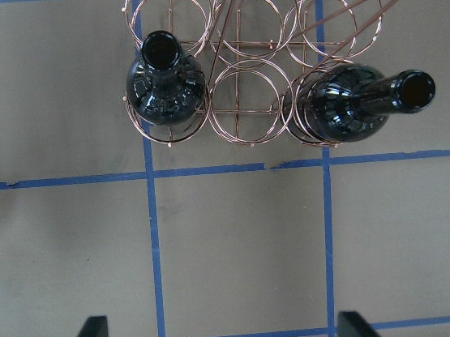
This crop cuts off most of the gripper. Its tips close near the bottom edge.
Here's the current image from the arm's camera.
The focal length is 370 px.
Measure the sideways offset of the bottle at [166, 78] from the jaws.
3.0 centimeters left
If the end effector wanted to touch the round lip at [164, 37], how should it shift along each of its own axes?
3.0 centimeters left, 14.4 centimeters up, 9.3 centimeters forward
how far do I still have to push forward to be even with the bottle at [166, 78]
roughly 11.6 centimeters
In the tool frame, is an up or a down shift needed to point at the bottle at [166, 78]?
up
